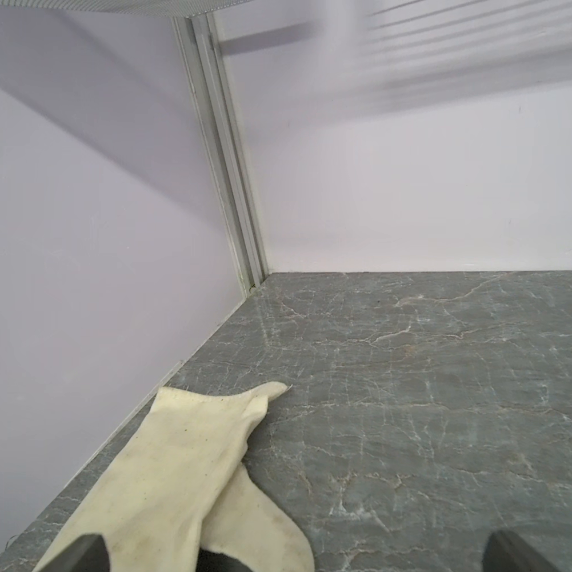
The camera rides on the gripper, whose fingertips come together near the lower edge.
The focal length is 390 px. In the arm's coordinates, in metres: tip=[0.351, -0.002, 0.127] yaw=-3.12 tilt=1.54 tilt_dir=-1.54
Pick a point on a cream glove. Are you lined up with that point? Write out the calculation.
Cream glove: at (172, 475)
Spot straight below the gripper: below the image
Error right in the image ≈ -0.100 m
Error up in the image ≈ 0.137 m
Image right, in the arm's axes = (cos(yaw), sin(yaw)) = (cos(-3.12), sin(-3.12)) = (-1.000, -0.022)
Image up, in the arm's axes = (-sin(yaw), cos(yaw)) = (0.022, -1.000)
Move = error right × image right + error up × image up = -0.100 × (-1.000, -0.022) + 0.137 × (0.022, -1.000) = (0.103, -0.135) m
Target = tip + move = (0.351, -0.002) + (0.103, -0.135) = (0.454, -0.137) m
Length of the move = √(0.103² + (-0.135)²) = 0.170 m
Lined up (within 0.02 m)? 0.170 ≥ 0.02, so no
